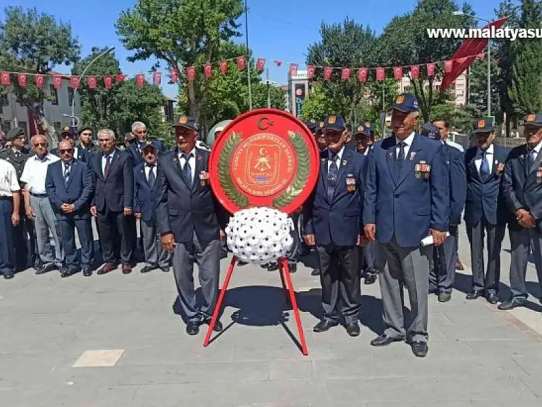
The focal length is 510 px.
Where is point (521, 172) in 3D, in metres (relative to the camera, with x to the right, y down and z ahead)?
(2.62, -0.33, 5.26)

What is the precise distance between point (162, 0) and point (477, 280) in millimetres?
35721

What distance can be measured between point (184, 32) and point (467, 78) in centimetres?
2709

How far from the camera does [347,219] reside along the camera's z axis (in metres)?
4.68

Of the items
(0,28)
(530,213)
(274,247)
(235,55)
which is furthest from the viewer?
(235,55)

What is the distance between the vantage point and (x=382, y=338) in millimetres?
4579

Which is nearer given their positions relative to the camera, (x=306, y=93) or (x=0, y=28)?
(x=0, y=28)

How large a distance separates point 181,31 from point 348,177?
112ft

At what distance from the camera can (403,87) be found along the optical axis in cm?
7552

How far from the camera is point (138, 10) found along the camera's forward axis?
37.1 m

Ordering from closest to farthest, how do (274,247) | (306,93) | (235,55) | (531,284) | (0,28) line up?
(274,247) < (531,284) < (0,28) < (235,55) < (306,93)

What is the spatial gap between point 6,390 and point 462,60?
19751 millimetres

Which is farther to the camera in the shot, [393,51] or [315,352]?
[393,51]

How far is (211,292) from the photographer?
5.07 m

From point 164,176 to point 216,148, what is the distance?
0.74 m

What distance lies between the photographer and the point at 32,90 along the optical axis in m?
34.1

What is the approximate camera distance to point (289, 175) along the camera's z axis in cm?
451

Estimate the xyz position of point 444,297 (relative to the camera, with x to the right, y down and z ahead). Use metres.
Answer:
(2.00, 1.09, 5.82)

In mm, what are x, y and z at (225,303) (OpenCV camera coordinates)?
(-532, 1166, 5960)

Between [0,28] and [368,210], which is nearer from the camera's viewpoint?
[368,210]

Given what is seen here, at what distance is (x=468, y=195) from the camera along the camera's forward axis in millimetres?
5849

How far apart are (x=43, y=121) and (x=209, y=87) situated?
12.3m

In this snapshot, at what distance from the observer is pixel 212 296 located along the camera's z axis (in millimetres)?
5090
